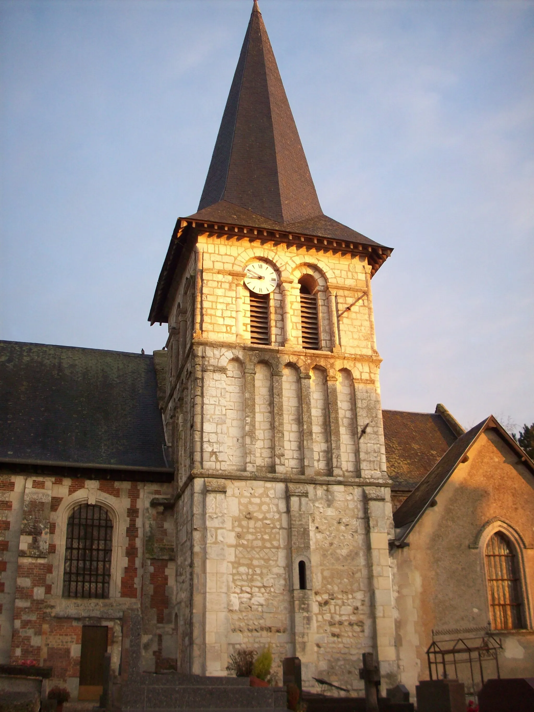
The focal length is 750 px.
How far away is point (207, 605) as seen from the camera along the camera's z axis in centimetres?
1659

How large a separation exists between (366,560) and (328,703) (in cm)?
448

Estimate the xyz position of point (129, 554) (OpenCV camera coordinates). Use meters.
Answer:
(-3.56, 5.13, 19.34)

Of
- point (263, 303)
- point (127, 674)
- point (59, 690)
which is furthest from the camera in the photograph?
point (263, 303)

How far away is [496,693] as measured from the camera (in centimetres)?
1195

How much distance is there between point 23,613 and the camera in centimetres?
1762

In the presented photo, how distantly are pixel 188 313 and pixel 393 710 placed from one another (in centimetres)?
1153

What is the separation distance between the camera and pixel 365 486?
61.6 ft

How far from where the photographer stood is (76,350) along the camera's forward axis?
80.7 ft

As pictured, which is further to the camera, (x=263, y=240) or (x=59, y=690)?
(x=263, y=240)

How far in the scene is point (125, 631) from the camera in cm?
1723

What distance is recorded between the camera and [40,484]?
19.3 meters

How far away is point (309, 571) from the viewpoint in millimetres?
17500

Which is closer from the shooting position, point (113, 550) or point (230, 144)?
point (113, 550)

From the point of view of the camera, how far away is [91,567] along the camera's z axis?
1909 centimetres

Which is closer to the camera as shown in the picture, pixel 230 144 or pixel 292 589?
pixel 292 589

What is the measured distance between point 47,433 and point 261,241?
795cm

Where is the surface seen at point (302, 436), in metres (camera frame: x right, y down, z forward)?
(0.89, 2.03, 18.91)

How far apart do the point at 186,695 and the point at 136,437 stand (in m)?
9.76

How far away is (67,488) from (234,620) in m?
5.85

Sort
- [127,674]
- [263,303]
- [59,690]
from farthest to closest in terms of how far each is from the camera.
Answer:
1. [263,303]
2. [59,690]
3. [127,674]

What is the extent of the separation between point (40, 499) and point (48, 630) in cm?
317

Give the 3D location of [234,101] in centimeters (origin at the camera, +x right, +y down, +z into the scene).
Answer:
(-108, -850, 2498)
